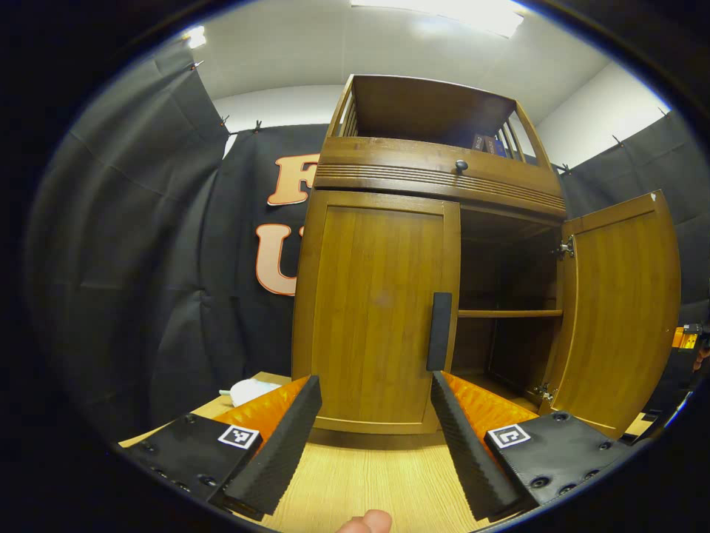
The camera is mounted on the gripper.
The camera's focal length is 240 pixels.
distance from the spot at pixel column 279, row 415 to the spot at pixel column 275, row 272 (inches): 33.9
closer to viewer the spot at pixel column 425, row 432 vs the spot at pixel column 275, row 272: spot at pixel column 425, row 432
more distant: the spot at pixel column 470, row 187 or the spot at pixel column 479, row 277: spot at pixel column 479, row 277
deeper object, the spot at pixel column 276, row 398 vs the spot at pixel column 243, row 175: spot at pixel column 243, row 175
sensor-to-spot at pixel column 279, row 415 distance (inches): 3.6
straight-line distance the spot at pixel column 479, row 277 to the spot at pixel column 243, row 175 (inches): 44.7
